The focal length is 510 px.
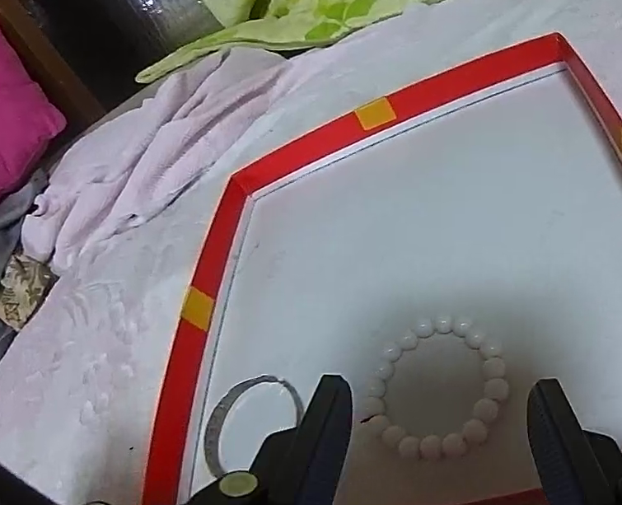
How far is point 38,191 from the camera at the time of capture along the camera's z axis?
2.475ft

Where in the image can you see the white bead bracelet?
(437, 389)

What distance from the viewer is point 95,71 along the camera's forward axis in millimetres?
977

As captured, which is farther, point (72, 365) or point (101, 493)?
point (72, 365)

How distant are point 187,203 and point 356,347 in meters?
0.339

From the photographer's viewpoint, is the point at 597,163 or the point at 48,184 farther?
the point at 48,184

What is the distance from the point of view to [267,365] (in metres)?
0.277

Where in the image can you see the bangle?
[241, 418]

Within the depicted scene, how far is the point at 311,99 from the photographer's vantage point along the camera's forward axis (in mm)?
512

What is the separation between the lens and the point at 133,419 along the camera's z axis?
1.118 ft

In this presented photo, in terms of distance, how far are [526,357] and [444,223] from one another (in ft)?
0.315

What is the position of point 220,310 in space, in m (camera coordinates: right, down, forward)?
(-0.062, 0.038, 0.336)

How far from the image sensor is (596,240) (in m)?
0.201

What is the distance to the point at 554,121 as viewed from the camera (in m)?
0.265

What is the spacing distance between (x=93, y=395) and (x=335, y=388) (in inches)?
13.40

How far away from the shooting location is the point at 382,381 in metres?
0.223

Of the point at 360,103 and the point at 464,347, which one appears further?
the point at 360,103

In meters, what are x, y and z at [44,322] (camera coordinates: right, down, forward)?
(-0.347, 0.085, 0.582)

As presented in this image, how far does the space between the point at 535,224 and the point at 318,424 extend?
17.2 centimetres
